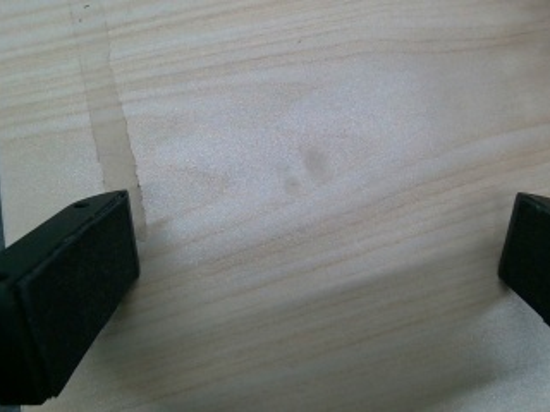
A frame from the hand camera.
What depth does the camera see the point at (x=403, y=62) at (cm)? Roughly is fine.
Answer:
11 cm.
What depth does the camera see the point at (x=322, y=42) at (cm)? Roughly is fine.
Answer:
11 cm.
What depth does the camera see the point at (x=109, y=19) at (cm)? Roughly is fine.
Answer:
12 cm.
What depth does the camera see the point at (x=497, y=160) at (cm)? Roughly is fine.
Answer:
10 cm.
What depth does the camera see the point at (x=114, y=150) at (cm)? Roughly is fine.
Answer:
11 cm.
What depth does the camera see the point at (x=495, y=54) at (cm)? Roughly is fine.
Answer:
11 cm.
